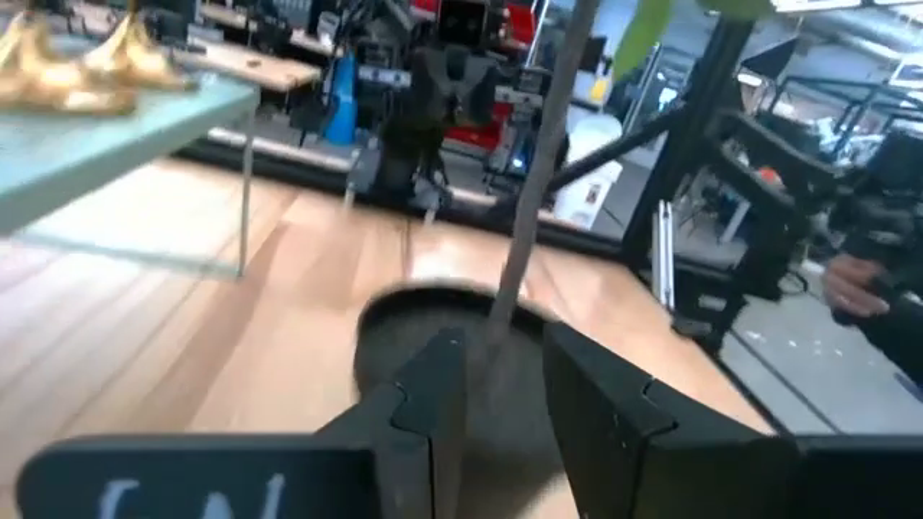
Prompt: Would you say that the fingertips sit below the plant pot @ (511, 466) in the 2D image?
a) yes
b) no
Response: b

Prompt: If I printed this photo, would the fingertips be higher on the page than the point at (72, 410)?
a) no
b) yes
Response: b

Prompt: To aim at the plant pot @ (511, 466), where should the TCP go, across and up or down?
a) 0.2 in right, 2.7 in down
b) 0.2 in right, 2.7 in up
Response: a

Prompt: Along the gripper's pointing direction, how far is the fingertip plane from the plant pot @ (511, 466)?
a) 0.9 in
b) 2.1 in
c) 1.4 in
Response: c

